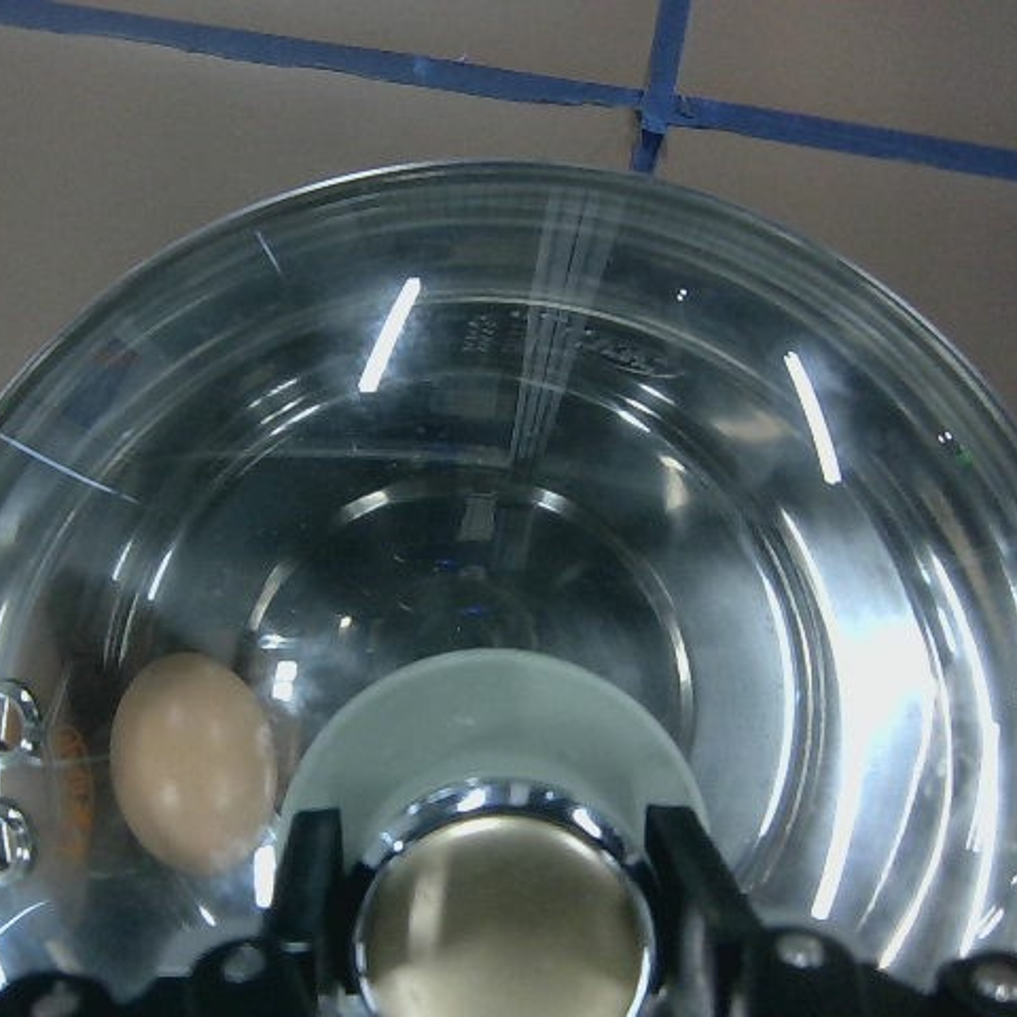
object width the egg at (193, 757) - 1.5 inches
